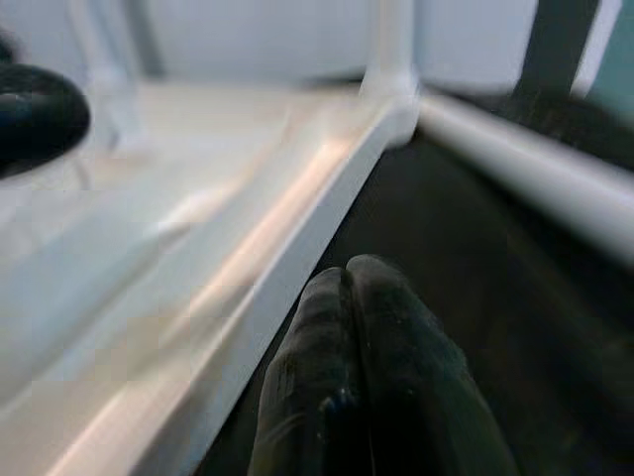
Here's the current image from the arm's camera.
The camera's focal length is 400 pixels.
[INFO] Euclidean the spot at pixel (327,381)–the spot at pixel (331,323) (inches): 0.5
[INFO] straight-line distance the spot at pixel (340,274) to the spot at pixel (344,347) (inches): 0.9
[INFO] the spot at pixel (505,56) to the spot at pixel (371,297) dist (inches): 21.0
